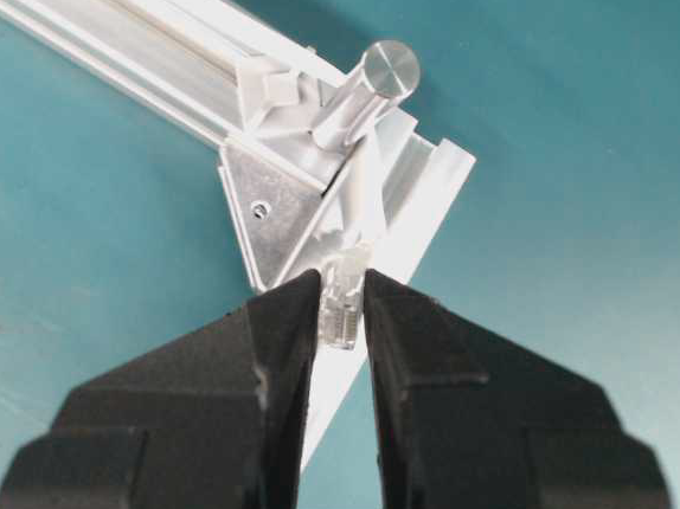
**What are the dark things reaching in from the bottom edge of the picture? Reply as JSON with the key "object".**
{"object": "gripper fingers"}

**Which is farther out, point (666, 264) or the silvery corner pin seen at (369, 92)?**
Point (666, 264) is the more distant one.

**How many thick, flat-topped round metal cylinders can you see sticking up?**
One

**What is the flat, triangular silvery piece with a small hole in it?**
A metal corner bracket

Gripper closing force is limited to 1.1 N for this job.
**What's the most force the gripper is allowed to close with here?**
1.1 N

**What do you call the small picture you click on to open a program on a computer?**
An icon

